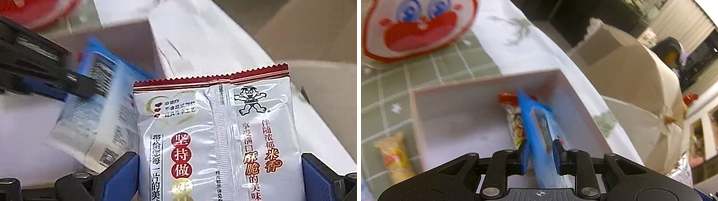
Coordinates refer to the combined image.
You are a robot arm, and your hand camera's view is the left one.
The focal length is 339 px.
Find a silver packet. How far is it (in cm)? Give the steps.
Position in the image: (218, 157)
Opposite edges: (139, 168), (300, 152)
Span in the image = √((300 - 139)² + (168 - 152)²) = 162 px
Physical span ≈ 6.4 cm
Depth = focal length × physical span / span in the image = 339 × 6.4 / 162 = 13.4 cm
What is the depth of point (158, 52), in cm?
34.9
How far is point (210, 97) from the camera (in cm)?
14.9
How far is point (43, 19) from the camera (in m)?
0.45
